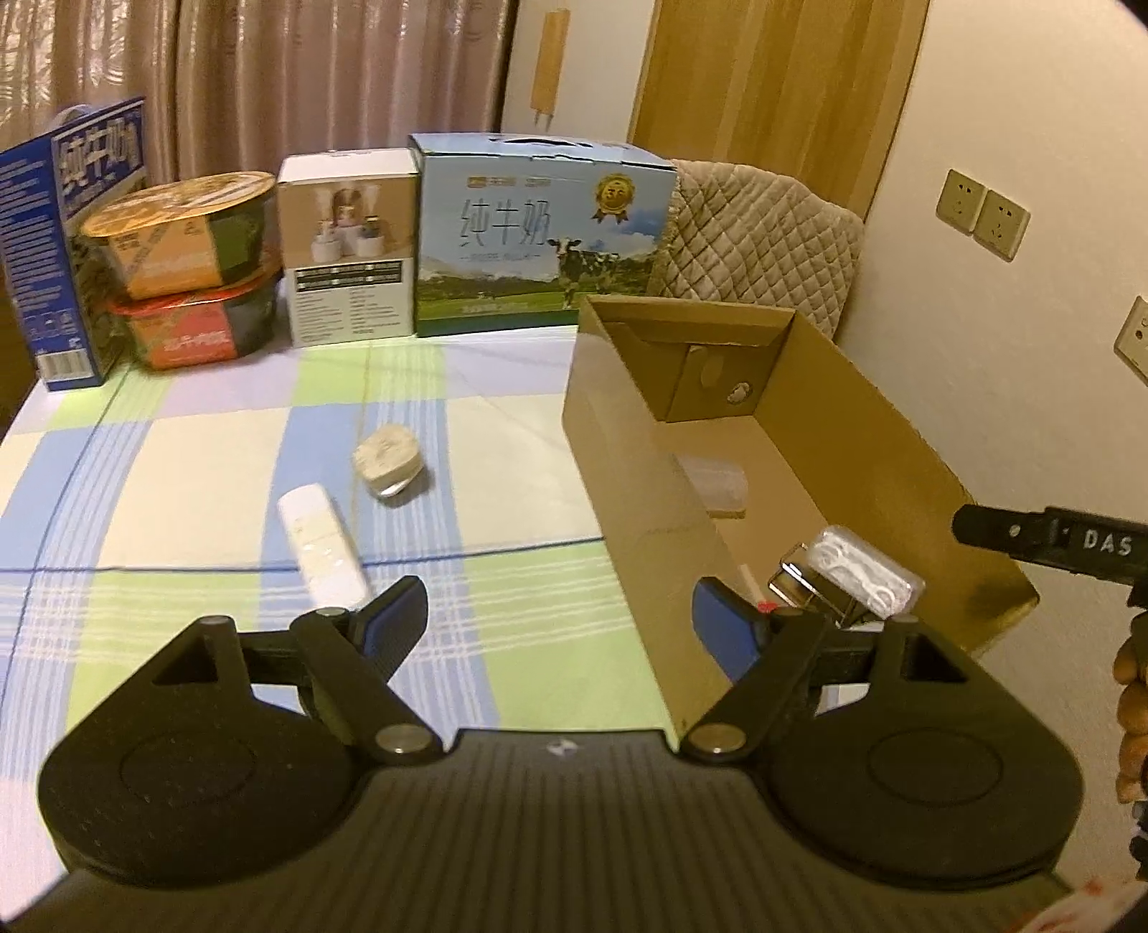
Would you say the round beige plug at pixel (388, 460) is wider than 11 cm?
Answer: No.
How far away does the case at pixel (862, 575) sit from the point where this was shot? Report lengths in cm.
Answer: 31.1 cm.
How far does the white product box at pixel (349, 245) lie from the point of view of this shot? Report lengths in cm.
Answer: 45.2 cm.
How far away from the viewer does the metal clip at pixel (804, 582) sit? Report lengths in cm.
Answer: 35.4 cm.
